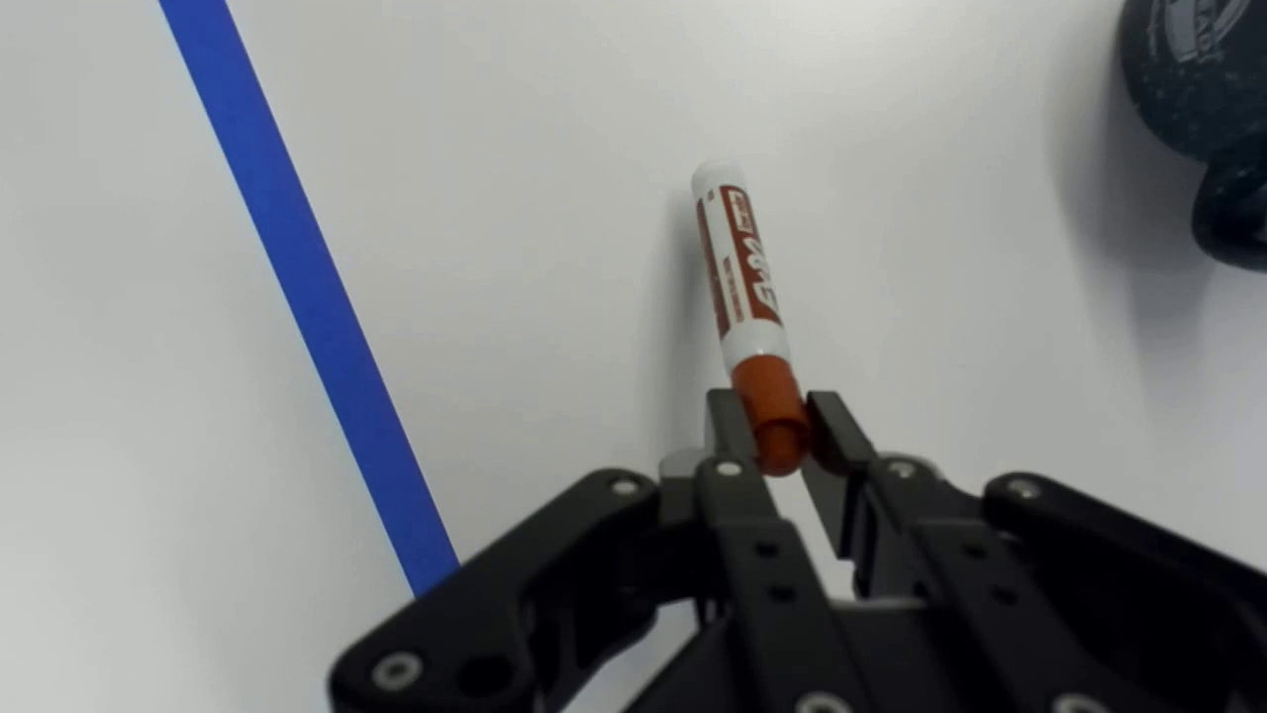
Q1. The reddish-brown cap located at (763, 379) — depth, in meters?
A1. Depth: 0.172 meters.

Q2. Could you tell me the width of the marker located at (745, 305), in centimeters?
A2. My estimate is 1.6 centimeters.

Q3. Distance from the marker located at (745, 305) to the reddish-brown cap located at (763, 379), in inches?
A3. Close to 1.1 inches.

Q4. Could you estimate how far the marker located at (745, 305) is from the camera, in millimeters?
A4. 193 millimeters.

